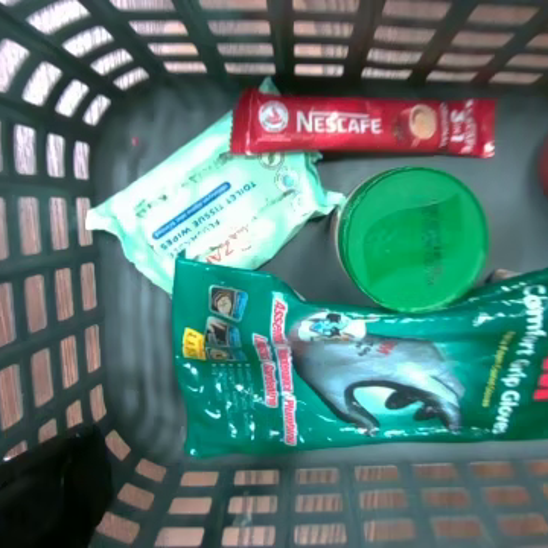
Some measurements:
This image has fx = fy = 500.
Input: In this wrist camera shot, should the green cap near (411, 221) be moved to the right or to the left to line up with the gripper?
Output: Left.
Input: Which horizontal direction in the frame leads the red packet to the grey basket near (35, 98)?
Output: Left.
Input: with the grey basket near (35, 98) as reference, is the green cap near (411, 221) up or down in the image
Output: Down.
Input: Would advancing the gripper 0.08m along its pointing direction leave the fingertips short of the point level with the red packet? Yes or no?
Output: Yes.
